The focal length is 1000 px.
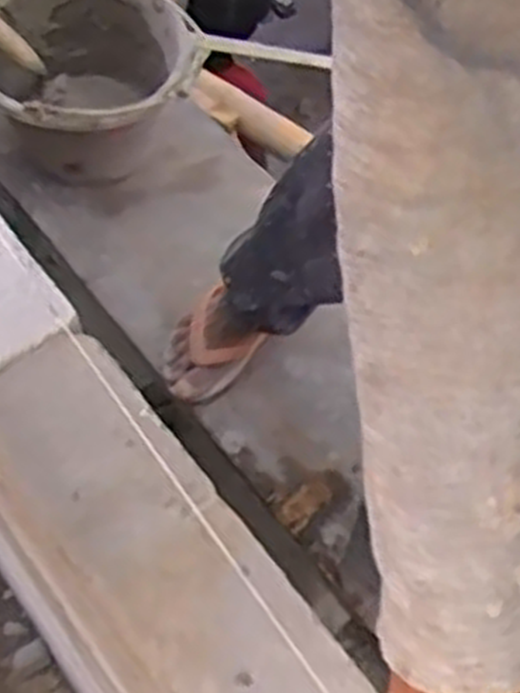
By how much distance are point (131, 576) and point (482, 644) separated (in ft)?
0.644

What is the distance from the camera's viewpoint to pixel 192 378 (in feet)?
4.194

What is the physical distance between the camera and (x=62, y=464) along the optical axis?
51.0cm

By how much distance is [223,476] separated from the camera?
4.037 ft

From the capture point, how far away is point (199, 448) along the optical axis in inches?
49.24

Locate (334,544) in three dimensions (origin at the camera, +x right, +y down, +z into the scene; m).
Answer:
(0.088, 0.228, 1.202)

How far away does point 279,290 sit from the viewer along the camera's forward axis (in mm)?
1141

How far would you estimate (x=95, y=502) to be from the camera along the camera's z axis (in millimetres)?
497

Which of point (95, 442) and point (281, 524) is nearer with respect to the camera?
point (95, 442)

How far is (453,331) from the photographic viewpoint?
315 mm

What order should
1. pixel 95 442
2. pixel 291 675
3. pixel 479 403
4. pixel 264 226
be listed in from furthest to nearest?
pixel 264 226, pixel 95 442, pixel 291 675, pixel 479 403

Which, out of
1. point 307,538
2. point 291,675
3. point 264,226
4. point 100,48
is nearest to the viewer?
point 291,675

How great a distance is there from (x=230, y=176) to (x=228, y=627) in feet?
3.333

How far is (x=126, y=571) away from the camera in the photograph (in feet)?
1.568

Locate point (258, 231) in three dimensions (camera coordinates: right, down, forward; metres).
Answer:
(-0.002, -0.126, 1.092)

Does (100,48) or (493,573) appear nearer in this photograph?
(493,573)

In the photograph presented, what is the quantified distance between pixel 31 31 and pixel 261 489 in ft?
2.368

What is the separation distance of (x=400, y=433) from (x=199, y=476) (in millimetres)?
198

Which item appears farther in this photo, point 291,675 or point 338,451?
point 338,451

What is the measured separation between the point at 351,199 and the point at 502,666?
156 millimetres

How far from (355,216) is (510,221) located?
48 millimetres

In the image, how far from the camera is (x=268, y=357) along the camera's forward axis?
4.336ft

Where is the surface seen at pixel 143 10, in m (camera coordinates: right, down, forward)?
(-0.169, -0.483, 1.402)
